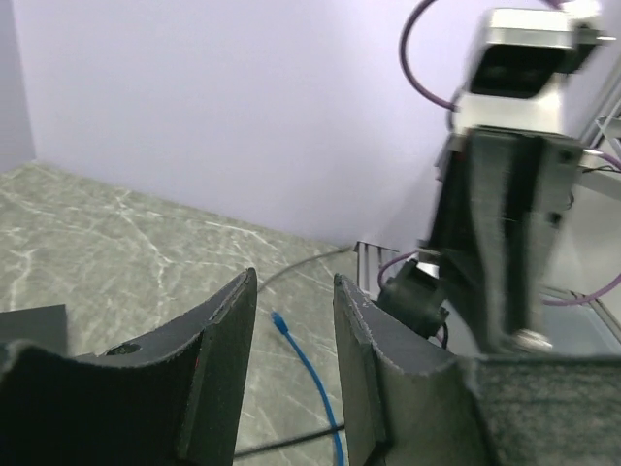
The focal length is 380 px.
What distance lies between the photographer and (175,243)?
66.6 cm

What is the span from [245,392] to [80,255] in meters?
0.342

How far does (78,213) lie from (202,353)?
2.334ft

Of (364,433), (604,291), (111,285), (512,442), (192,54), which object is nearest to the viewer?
(512,442)

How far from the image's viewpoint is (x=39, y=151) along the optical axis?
0.789 m

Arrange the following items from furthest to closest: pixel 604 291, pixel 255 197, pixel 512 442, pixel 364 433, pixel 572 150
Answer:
pixel 604 291 > pixel 255 197 > pixel 572 150 > pixel 364 433 > pixel 512 442

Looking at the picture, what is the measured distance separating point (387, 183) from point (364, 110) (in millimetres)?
148

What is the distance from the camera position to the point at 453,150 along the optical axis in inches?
8.84

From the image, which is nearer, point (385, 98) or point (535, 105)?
point (535, 105)

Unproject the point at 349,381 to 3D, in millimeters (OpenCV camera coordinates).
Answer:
(10, 34, 89)

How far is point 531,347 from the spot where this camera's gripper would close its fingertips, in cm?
11.5

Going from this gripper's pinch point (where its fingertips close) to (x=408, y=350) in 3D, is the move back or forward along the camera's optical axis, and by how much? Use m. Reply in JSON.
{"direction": "back", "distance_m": 0.073}

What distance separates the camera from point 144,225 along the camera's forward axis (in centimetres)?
68.5

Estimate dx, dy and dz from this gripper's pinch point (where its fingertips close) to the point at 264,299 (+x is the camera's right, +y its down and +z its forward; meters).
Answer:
(-0.065, 0.084, 0.454)

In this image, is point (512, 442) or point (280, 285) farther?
point (280, 285)

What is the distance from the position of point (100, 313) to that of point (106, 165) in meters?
0.398

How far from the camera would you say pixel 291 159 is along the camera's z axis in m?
0.727

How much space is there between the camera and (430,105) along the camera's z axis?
25.71 inches

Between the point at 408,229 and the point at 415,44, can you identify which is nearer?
the point at 415,44

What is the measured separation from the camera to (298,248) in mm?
746

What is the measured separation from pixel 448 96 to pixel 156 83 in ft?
1.697

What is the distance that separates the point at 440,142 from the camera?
2.235 feet

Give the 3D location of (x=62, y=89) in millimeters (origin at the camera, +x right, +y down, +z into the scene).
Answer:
(-469, -277, 714)

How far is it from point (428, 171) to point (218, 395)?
0.691 m

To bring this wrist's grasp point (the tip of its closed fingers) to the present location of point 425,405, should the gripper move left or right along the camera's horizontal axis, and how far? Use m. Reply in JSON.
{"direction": "right", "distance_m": 0.019}

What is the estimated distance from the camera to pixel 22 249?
1.843 feet

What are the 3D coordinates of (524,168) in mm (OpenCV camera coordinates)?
(121, -38, 212)
